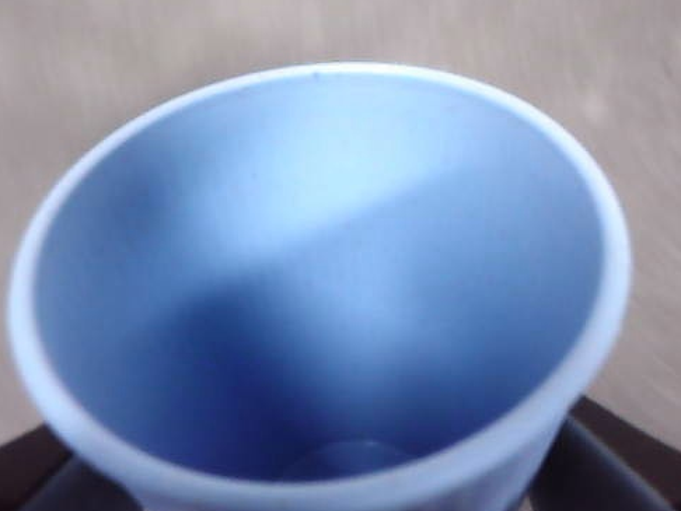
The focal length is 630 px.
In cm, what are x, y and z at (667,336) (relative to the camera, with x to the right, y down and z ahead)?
(12.5, 3.1, 24.4)

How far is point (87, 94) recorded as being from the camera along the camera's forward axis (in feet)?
0.889

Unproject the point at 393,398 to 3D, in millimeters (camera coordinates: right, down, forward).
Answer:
(13, 35, 153)

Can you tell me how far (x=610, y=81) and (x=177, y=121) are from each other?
27.5 centimetres

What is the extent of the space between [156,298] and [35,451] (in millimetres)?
30

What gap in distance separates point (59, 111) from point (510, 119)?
22.5cm

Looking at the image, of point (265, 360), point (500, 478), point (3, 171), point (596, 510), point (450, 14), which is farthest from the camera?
point (450, 14)

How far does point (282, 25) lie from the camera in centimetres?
31.1

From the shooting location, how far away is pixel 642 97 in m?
0.313

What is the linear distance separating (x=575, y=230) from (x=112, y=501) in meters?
0.083

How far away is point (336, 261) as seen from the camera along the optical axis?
0.129 meters

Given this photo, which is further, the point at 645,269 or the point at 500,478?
the point at 645,269

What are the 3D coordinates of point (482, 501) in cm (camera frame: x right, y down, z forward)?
(1.5, 2.7, 6.9)

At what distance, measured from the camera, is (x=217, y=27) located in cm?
30.4

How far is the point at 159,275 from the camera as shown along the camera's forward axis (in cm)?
10.7

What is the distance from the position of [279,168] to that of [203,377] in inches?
1.75

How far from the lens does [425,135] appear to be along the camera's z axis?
108 mm

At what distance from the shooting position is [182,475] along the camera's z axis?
6.1 cm

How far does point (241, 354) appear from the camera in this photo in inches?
5.27

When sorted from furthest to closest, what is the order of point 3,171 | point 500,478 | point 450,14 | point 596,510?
point 450,14 > point 3,171 > point 596,510 > point 500,478

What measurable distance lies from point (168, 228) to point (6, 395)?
0.436ft

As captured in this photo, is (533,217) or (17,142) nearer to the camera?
(533,217)
